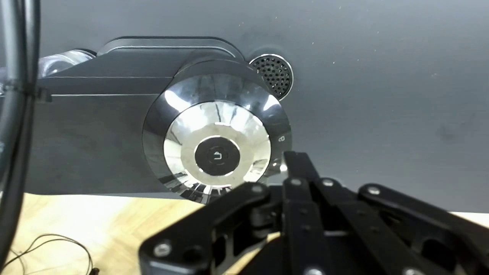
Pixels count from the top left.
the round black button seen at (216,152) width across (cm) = 3.9
